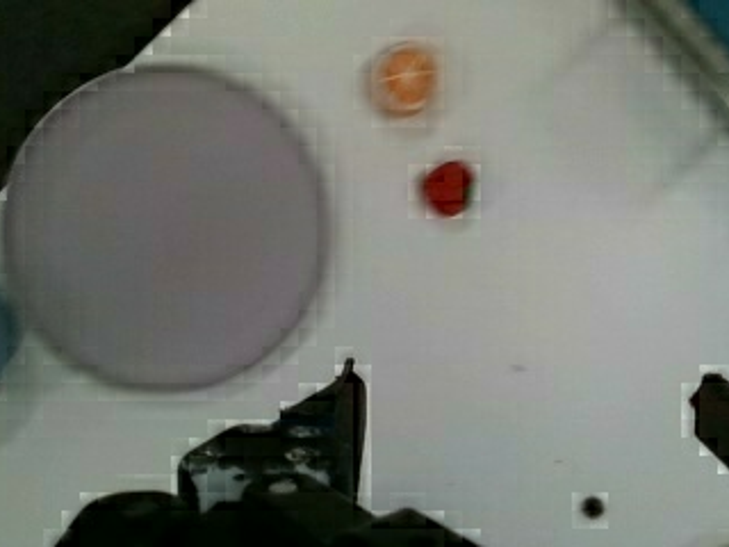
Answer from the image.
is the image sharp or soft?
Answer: It's soft and blurry, with visible blocky compression artifacts.
Give an estimate of the distance between the point at (x=449, y=190) and the large lilac plate at (x=167, y=226). [cm] Reply in plain English.
Answer: It comes to 22.1 cm.
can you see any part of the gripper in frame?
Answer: Yes, dark gripper parts show along the bottom and right edge.
How far does the point at (x=643, y=377) lie from the point of view of this shot? [cm] Reply in plain English.
Answer: I'd estimate 53.7 cm.
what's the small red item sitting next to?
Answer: It's next to the small round orange item that looks like a citrus slice.
From where this photo was taken, how far away is the large lilac plate at (x=167, y=226)? [cm] Reply in plain English.
Answer: 55.2 cm, roughly.
